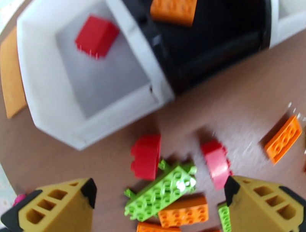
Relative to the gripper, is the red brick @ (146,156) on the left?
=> Yes
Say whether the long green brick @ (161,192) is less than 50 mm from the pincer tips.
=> No
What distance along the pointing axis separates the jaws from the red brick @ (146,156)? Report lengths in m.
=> 0.045
